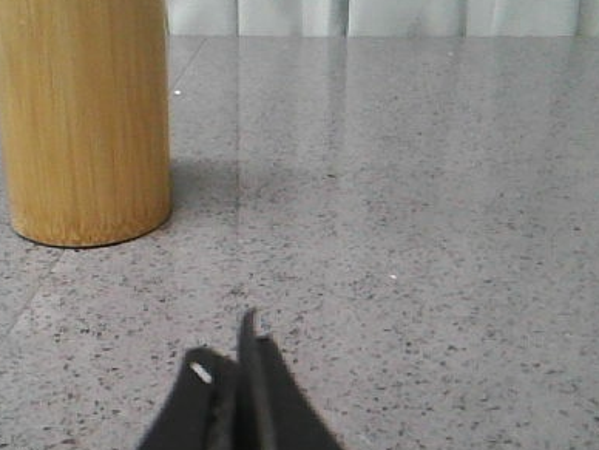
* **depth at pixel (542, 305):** 31.5cm.
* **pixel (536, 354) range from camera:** 28.4cm.
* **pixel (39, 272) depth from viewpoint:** 32.5cm.
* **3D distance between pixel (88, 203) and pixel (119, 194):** 1.5cm.
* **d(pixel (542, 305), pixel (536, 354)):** 3.6cm.
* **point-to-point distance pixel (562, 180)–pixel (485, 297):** 14.2cm.
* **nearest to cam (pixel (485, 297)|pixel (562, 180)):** Pixel (485, 297).
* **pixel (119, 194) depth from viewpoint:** 34.0cm.
